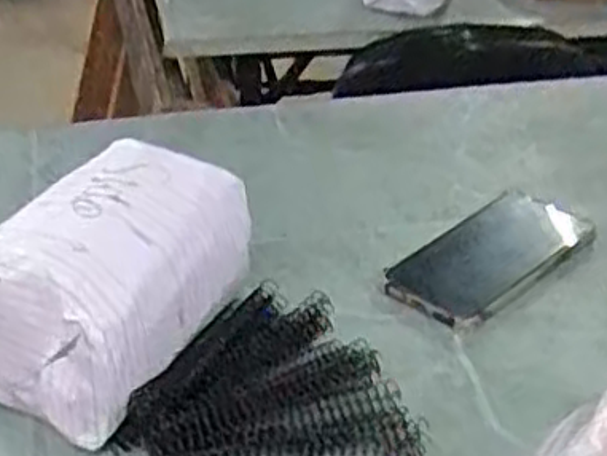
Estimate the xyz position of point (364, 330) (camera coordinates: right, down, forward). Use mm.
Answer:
(40, 69, 662)

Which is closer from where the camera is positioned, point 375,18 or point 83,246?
point 83,246

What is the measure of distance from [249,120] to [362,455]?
483mm

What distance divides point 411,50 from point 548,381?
2.742 feet

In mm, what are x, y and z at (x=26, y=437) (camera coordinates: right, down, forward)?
(-163, 123, 572)

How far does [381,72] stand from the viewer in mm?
1423

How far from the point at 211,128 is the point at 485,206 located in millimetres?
291

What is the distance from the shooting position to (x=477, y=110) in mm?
988

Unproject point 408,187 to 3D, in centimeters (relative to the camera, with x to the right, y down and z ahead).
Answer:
(8.5, -3.3, 80.6)

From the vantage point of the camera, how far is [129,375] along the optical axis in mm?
552

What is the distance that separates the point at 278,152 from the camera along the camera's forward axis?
3.185 feet

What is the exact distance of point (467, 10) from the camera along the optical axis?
1633 mm

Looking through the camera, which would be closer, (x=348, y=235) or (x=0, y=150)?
(x=348, y=235)

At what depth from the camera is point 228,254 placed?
627 millimetres

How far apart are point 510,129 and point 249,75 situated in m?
0.741

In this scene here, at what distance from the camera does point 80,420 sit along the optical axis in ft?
1.802

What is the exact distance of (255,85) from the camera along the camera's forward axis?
5.444 ft

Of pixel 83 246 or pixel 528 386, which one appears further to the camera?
pixel 528 386

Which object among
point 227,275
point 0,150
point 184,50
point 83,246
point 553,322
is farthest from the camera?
point 184,50

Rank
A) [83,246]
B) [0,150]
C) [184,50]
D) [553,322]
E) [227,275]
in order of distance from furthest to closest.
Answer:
[184,50] → [0,150] → [553,322] → [227,275] → [83,246]

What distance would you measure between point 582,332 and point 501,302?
0.195ft

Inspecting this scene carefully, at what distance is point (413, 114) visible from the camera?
99.3cm

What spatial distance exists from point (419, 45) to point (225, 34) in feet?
1.004
